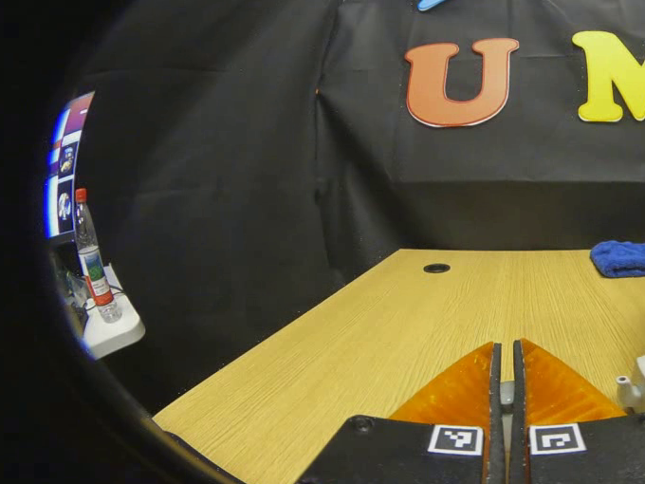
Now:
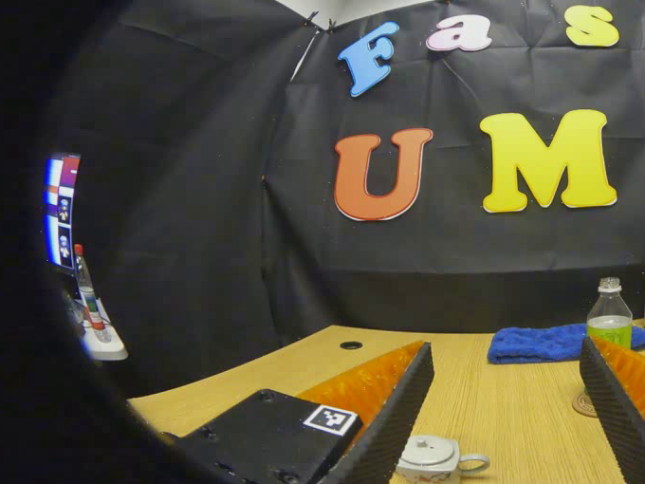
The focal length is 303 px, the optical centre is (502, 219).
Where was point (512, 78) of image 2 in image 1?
[599, 2]
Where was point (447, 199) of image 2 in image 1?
[538, 106]
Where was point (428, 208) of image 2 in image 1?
[518, 114]
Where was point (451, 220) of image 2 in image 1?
[544, 127]
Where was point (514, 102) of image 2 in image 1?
[604, 22]
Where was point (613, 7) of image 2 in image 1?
out of view
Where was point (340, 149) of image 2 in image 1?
[412, 57]
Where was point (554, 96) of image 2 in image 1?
[641, 23]
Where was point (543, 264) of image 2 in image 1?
[640, 178]
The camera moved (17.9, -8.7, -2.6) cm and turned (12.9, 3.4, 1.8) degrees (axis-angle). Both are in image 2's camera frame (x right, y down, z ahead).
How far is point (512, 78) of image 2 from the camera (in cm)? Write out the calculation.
In image 1: (599, 2)
Lens distortion: too large to triangulate
Depth ≈ 78.3 cm
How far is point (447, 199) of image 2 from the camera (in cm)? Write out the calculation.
In image 1: (538, 106)
Lens distortion: too large to triangulate
Depth ≈ 74.3 cm
